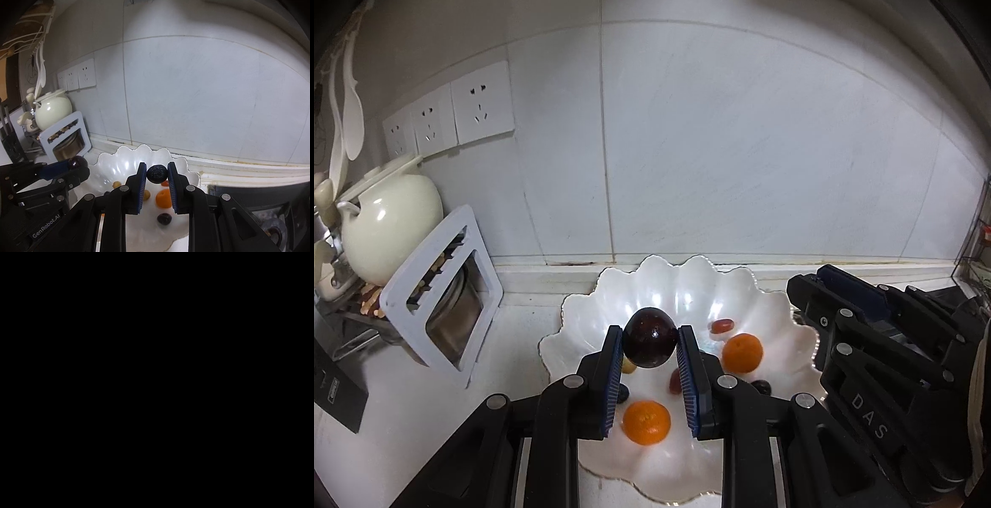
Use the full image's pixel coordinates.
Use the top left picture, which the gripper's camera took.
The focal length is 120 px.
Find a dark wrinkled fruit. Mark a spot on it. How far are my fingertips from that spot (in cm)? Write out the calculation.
Where the fingertips would meet: pixel (157, 166), depth ≈ 12.9 cm
Dark wrinkled fruit: pixel (157, 174), depth ≈ 11.6 cm
Ahead = object depth - fingertip depth = 11.6 - 12.9 = -1.3 cm
Right of the fingertips ≈ -0.1 cm
Down from the fingertips ≈ 0.5 cm
Distance = √(ahead² + right² + down²) = √((-1.3)² + (-0.1)² + 0.5²) = 1.4 cm
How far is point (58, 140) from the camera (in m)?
0.274
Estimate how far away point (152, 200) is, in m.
0.253
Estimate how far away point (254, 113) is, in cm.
21.9
